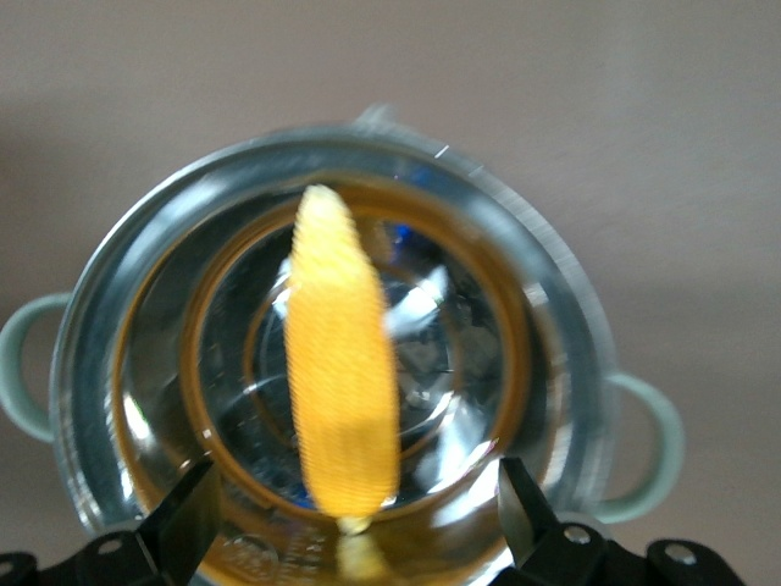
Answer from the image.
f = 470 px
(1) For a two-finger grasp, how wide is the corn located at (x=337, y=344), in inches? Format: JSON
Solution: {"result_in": 2}
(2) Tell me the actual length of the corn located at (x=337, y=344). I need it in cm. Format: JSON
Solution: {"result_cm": 16}
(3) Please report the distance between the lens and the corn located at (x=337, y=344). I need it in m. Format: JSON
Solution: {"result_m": 0.20}
